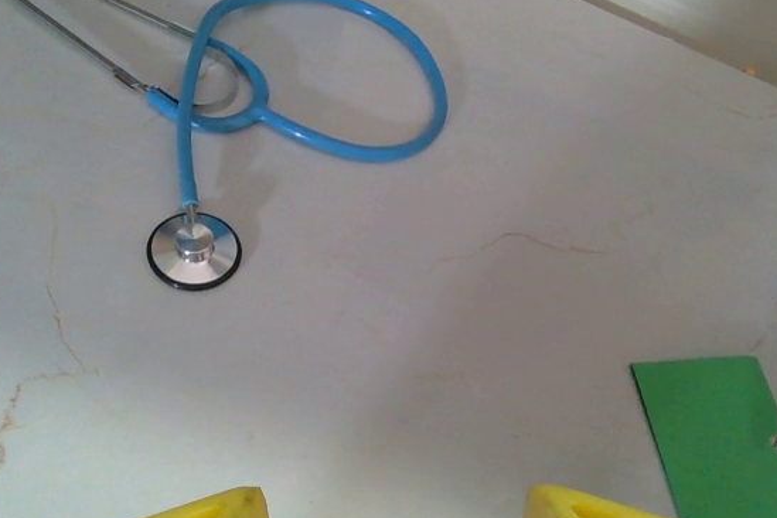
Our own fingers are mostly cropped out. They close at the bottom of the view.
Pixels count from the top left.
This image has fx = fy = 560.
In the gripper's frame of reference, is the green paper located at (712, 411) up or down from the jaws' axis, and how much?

Down 12.9 cm

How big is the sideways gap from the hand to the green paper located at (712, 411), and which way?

Right 19.4 cm

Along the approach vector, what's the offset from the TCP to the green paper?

Approx. 20.6 cm

